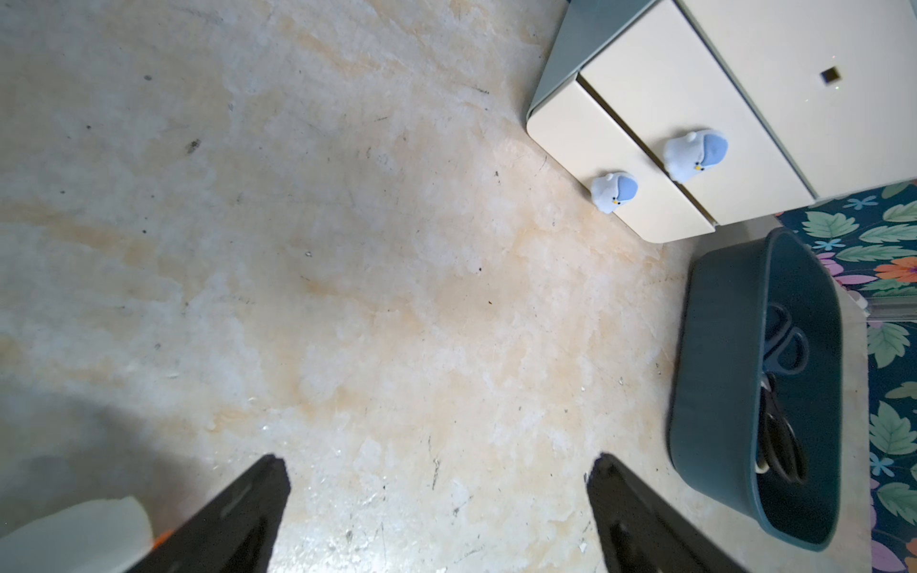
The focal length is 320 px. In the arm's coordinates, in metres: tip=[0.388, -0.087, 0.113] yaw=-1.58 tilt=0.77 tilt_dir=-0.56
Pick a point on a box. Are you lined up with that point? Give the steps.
Box: pixel (719, 371)
Going straight down, the gripper lands at: (367, 411)
Gap right in the image ≈ 0.276 m
Gap up in the image ≈ 0.014 m
Image right, in the arm's axes = (cos(yaw), sin(yaw)) = (cos(-1.58), sin(-1.58)) = (-0.009, -1.000)
Image up, in the arm's axes = (-sin(yaw), cos(yaw)) = (1.000, -0.009)
Move = gap right × image right + gap up × image up = 0.276 × (-0.009, -1.000) + 0.014 × (1.000, -0.009) = (0.012, -0.276) m
Target = tip + move = (0.388, -0.087) + (0.012, -0.276) = (0.400, -0.363) m
Distance to move = √(0.012² + (-0.276)²) = 0.276 m
Lined up (within 0.02 m)? 0.276 ≥ 0.02, so no
